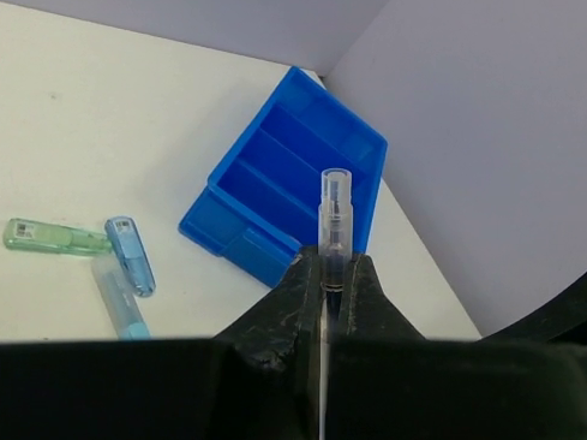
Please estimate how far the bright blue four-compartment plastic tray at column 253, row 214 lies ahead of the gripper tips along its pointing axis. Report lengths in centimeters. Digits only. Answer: 22.1
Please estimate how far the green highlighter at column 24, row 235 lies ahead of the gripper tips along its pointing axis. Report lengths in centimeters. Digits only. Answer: 14.9
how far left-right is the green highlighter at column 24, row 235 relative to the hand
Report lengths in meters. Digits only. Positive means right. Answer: -0.275
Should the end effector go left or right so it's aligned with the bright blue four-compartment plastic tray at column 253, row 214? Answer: left
